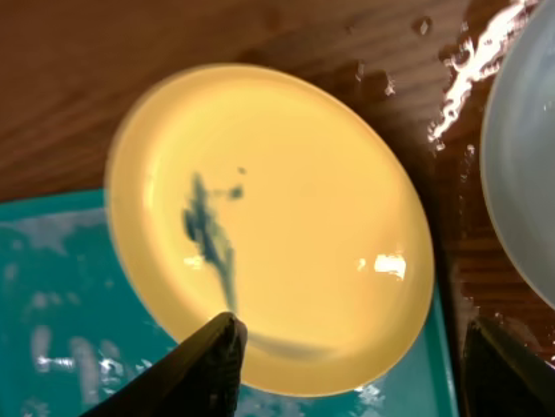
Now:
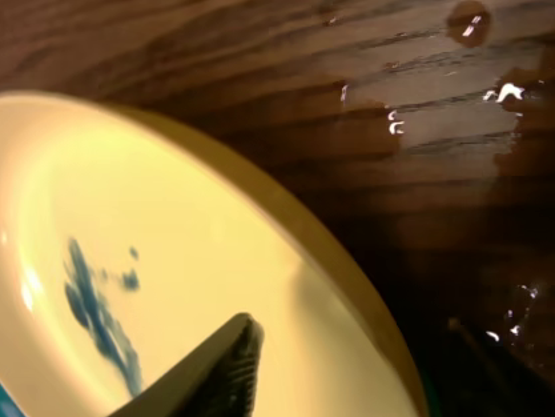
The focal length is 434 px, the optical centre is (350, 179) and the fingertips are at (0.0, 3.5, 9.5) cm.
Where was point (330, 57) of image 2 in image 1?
[351, 51]
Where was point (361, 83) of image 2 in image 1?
[369, 62]
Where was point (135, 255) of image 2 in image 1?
[242, 171]
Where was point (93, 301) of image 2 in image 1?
[204, 218]
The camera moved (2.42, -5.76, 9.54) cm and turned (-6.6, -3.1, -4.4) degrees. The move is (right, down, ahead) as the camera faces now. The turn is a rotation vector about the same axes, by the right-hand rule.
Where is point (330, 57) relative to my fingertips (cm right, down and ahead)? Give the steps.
Match in image 1: (351, 51)
Lens distortion: small
With the camera's turn undone = (351, 51) rotated by (6.6, 3.1, 4.4) degrees = (387, -4)
Shift in y = -4 − 57 = -61 px
Pixels from centre = -4 − 179 = -183 px
Depth = (focal length × move down − pixels from centre × move ahead) / shift = (434 × (-5.76) − (-183) × 9.54) / (-61) = (-2499.84 − (-1745.82)) / (-61) = -754.02 / (-61) = 12.4 cm
Right of the camera = (x − centre x) × depth / focal length = (330 − 350) × 12.4 / 434 = -0.6 cm
Down from the camera = (y − centre y) × depth / focal length = (57 − 179) × 12.4 / 434 = -3.5 cm
From the fingertips = (right, down, depth) − fingertips = (-0.6, -3.5, 12.4) − (0.0, 3.5, 9.5) = (-0.6, -7.0, 2.9) cm
Between the fingers? no
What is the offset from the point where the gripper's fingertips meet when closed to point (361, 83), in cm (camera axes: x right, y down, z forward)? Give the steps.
Match in image 1: (369, 62)
Lens distortion: small
With the camera's turn undone = (369, 62) rotated by (6.6, 3.1, 4.4) degrees = (405, 9)
Shift in y = 9 − 83 = -74 px
Pixels from centre = 9 − 179 = -170 px
Depth = (focal length × move down − pixels from centre × move ahead) / shift = (434 × (-5.76) − (-170) × 9.54) / (-74) = (-2499.84 − (-1621.8)) / (-74) = -878.04 / (-74) = 11.9 cm
Right of the camera = (x − centre x) × depth / focal length = (361 − 350) × 11.9 / 434 = 0.3 cm
Down from the camera = (y − centre y) × depth / focal length = (83 − 179) × 11.9 / 434 = -2.6 cm
From the fingertips = (right, down, depth) − fingertips = (0.3, -2.6, 11.9) − (0.0, 3.5, 9.5) = (0.3, -6.1, 2.4) cm
Between the fingers? no
